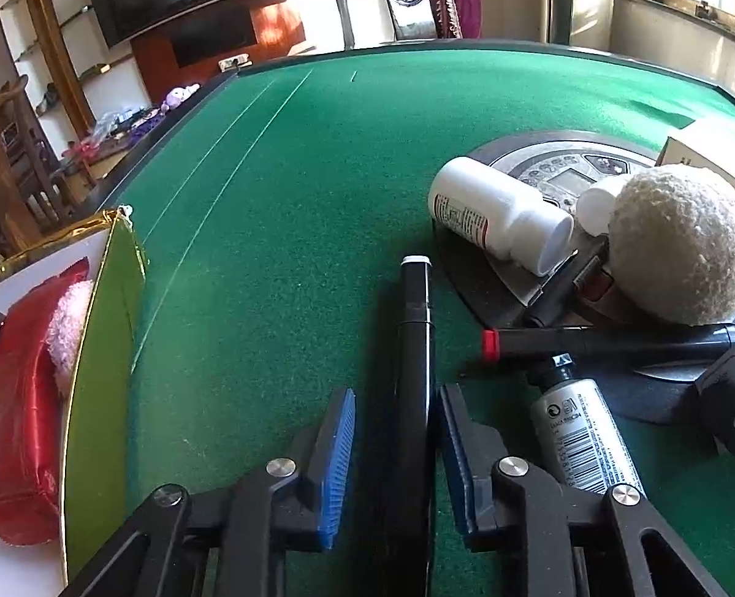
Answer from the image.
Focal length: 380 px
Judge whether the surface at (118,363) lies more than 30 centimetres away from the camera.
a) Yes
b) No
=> b
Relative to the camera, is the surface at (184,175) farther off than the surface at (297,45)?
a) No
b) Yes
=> a
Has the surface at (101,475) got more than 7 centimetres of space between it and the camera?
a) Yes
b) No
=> a
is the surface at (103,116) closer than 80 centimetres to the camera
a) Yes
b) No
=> b
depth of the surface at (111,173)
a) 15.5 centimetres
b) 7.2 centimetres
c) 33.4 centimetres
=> c
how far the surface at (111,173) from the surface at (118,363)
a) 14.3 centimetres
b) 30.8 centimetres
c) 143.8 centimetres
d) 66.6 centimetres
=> b
